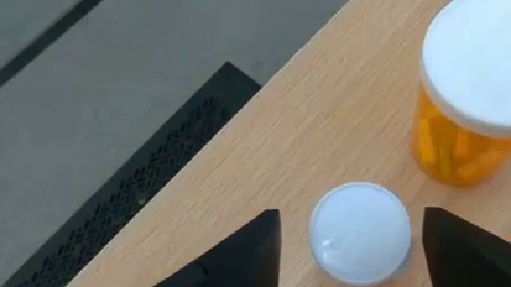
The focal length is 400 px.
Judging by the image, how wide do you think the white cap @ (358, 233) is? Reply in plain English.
To grasp the white cap @ (358, 233), the gripper must open about 2.5 cm.

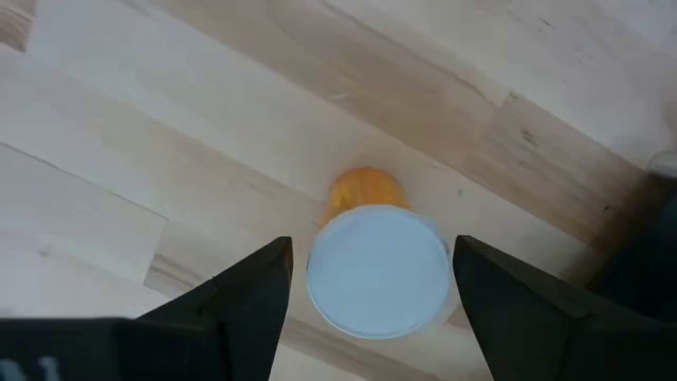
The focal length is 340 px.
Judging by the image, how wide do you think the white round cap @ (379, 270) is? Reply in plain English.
To grasp the white round cap @ (379, 270), the gripper must open about 4.3 cm.

